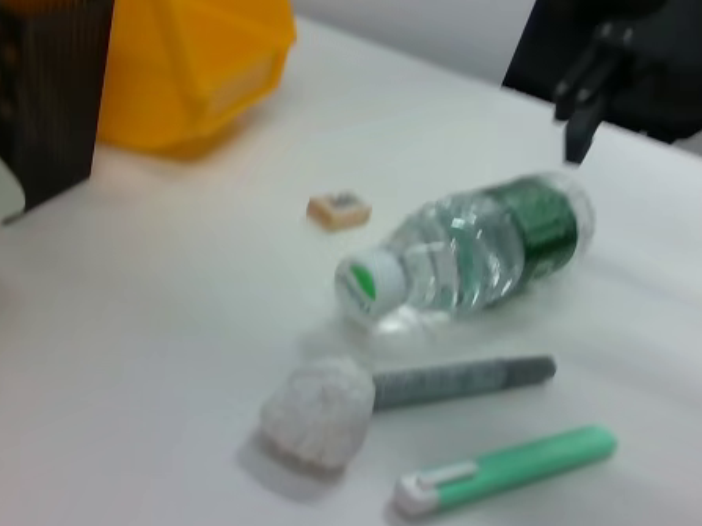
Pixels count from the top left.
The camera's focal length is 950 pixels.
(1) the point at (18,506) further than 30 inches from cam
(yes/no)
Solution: no
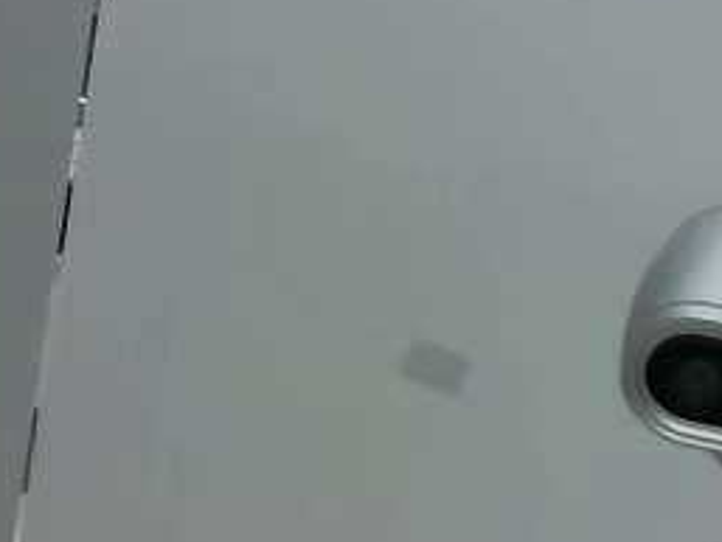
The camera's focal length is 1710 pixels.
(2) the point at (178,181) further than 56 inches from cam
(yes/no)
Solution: no
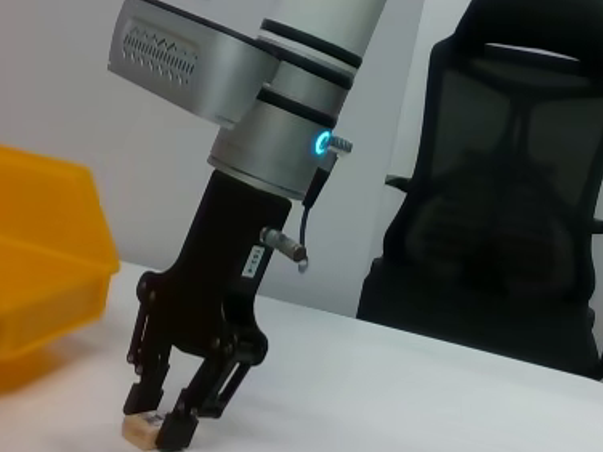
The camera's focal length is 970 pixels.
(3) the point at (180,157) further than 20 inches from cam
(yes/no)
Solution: yes
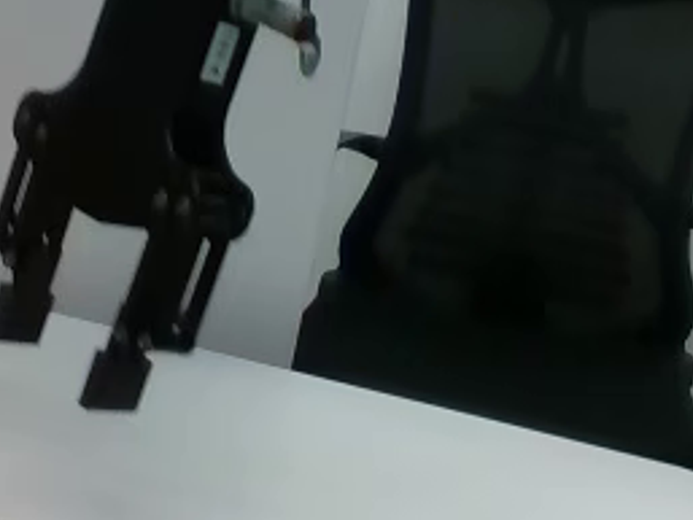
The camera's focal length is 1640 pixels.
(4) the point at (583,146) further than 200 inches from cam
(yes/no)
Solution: no
